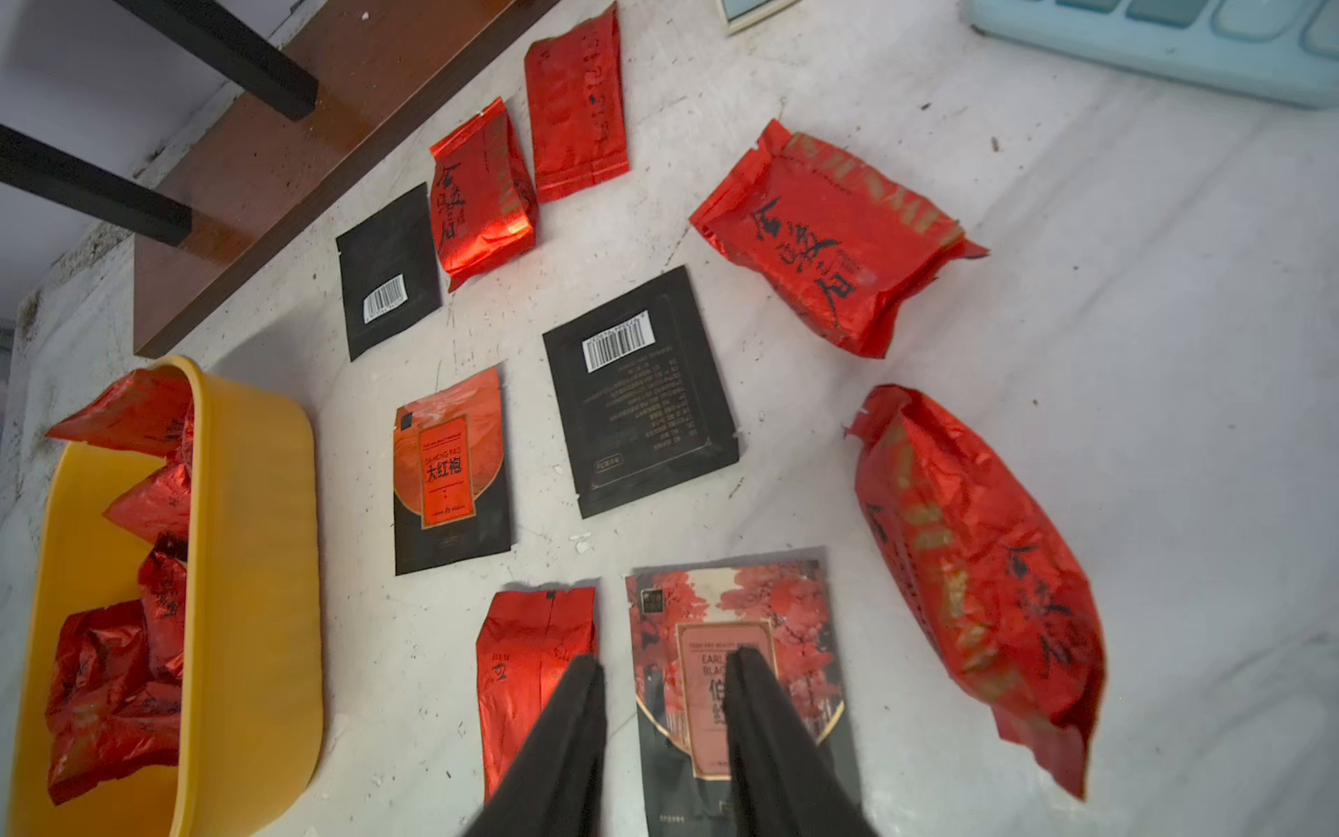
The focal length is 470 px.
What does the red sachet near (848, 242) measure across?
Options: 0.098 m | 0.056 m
0.056 m
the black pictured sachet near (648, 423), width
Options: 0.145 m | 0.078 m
0.078 m
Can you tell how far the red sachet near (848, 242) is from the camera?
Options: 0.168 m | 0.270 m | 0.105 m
0.168 m
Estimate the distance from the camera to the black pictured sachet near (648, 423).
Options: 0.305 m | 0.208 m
0.208 m
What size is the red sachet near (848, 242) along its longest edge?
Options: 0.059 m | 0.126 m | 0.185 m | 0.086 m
0.086 m
